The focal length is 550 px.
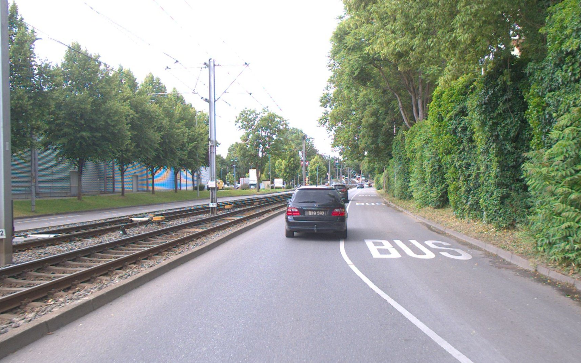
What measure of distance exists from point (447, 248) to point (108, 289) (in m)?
8.66

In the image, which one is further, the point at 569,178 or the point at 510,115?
the point at 510,115

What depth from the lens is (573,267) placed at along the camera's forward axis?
28.5 feet

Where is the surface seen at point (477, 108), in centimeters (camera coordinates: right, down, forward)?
(530, -197, 1541)

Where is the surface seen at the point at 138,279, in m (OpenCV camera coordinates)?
(-2.22, 1.36, 8.09)

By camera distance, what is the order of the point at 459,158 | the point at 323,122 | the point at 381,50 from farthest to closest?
the point at 323,122
the point at 459,158
the point at 381,50

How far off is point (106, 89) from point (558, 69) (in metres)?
42.2

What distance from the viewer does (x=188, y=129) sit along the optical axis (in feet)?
246

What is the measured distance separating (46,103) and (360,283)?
3317 centimetres

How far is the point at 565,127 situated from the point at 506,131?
18.4 ft

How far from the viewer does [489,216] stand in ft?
52.2

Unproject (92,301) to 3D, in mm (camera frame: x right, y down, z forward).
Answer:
(-2341, 1356, 6578)

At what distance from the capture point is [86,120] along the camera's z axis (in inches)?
1792

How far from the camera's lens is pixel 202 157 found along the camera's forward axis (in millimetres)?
75483

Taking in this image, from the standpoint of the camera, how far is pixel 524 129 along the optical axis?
13.9m

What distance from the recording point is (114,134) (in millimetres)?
46744

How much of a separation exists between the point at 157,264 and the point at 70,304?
3.41 meters

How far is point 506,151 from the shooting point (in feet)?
49.3

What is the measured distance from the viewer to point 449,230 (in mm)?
17805

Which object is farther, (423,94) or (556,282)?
(423,94)

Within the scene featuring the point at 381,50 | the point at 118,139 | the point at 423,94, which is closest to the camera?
the point at 381,50

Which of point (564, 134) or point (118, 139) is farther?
point (118, 139)

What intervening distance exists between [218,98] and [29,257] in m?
16.7
